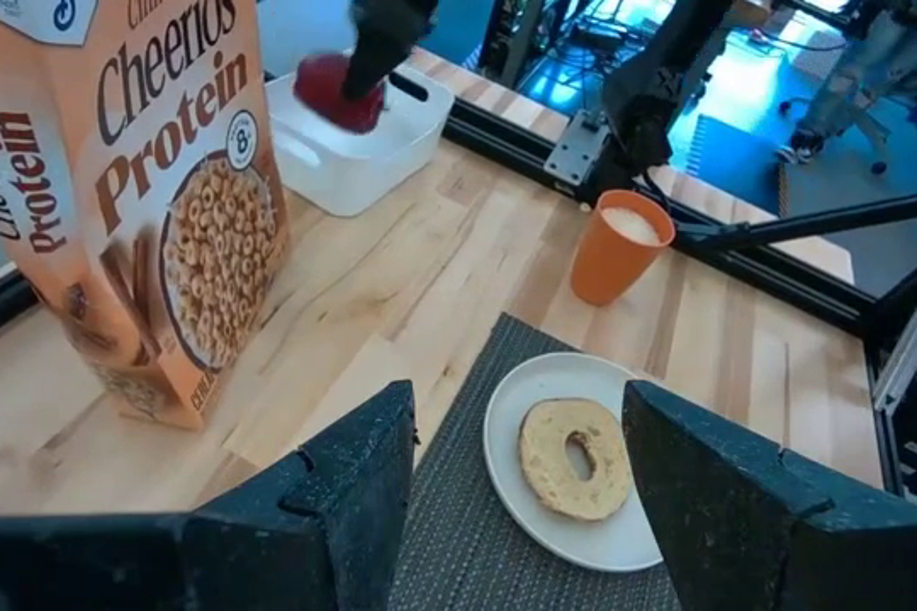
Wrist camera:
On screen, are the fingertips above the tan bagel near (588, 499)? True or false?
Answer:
True.
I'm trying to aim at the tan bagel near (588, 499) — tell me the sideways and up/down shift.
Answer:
It needs 7.7 cm to the right and 21.8 cm down.
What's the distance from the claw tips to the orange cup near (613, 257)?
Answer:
Looks like 43.4 cm.
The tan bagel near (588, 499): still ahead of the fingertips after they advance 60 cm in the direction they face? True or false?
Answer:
false
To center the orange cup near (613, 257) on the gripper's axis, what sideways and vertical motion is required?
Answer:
The alignment correction needed for the orange cup near (613, 257) in the gripper frame is 12.3 cm to the right and 7.4 cm down.
